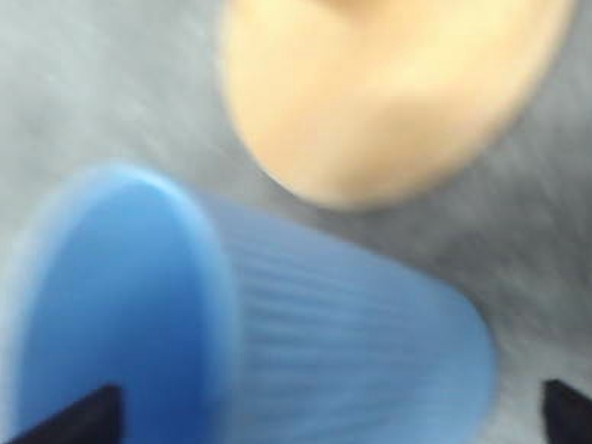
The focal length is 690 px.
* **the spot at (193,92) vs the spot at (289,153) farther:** The spot at (193,92)
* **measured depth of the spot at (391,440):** 6.0 inches
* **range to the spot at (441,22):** 8.3 inches
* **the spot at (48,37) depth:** 17.5 inches
